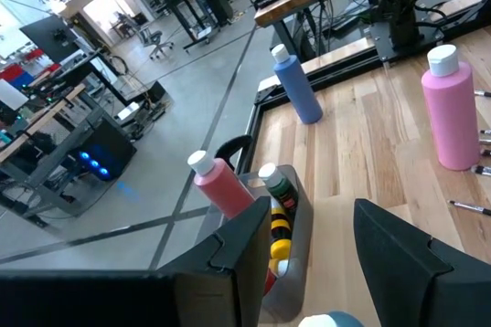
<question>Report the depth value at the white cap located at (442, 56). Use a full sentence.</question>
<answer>Looking through the camera, the white cap located at (442, 56) is about 11.8 inches away.</answer>
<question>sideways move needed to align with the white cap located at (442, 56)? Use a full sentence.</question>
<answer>The side offset from the fingertips to the white cap located at (442, 56) works out to 5.8 inches right.</answer>
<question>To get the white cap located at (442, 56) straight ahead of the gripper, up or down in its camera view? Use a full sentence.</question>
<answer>In the gripper's camera frame, the direction toward the white cap located at (442, 56) is up.</answer>
